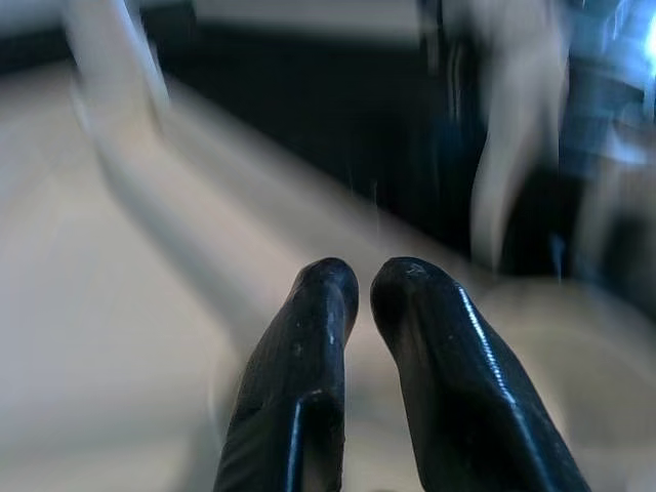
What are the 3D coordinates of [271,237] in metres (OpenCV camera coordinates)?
(-0.026, -0.004, 0.179)

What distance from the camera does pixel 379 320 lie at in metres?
0.094

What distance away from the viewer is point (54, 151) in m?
0.251

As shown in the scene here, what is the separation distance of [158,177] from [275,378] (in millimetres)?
193

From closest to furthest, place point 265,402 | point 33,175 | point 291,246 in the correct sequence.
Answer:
point 265,402, point 291,246, point 33,175

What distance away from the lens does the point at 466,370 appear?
0.060 meters

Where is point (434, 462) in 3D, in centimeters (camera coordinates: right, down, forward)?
(1.6, 3.4, 6.5)

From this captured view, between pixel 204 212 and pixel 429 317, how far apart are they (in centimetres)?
15.1

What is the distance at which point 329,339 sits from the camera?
66 millimetres

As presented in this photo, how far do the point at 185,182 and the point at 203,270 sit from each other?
0.230ft

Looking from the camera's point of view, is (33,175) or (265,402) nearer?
(265,402)

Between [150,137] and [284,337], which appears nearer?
[284,337]

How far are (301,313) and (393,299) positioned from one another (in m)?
0.023

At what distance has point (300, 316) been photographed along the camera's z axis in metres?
0.071

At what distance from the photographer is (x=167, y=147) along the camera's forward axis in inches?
9.57

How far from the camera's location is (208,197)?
0.207 meters

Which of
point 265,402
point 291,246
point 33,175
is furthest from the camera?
point 33,175

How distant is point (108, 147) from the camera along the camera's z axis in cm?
24.9

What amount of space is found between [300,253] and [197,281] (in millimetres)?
42

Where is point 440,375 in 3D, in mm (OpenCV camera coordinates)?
(16, 19, 61)

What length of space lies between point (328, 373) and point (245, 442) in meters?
0.014

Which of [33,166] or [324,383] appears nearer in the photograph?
[324,383]

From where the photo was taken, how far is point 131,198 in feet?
0.710
